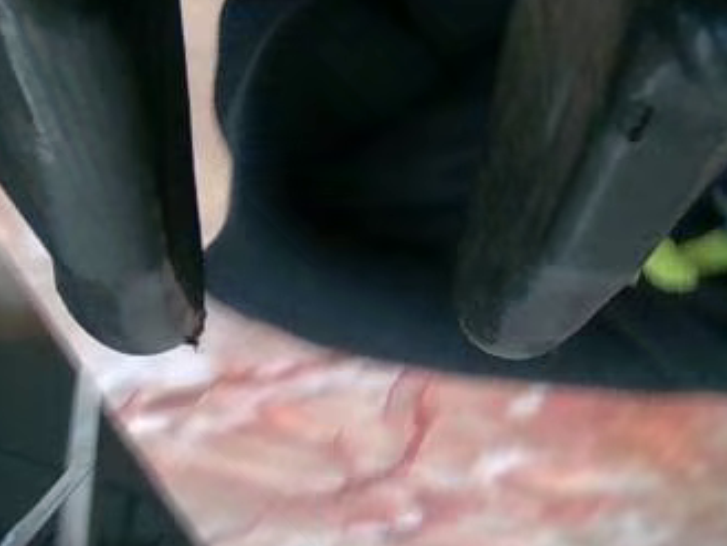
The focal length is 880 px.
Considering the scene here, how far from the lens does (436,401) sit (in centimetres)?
38.8

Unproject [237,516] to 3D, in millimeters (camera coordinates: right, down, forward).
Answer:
(-73, 142, 495)

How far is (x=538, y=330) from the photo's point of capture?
0.093 metres

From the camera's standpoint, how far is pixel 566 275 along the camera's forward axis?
78mm

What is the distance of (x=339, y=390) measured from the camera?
379 millimetres

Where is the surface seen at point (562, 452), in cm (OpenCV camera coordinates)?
(10.0, 9.1, 44.1)

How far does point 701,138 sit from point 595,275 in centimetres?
1.6

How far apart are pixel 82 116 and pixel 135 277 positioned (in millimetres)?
19

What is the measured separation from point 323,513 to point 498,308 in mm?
429

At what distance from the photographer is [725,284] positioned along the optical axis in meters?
0.239

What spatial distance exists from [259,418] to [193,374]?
47 mm

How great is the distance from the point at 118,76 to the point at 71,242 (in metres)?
0.016

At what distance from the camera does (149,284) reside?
7.7cm

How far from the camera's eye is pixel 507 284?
87 mm

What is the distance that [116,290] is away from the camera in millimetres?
77

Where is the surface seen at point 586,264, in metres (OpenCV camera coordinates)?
(0.019, -0.001, 0.075)

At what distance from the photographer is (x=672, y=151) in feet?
0.213
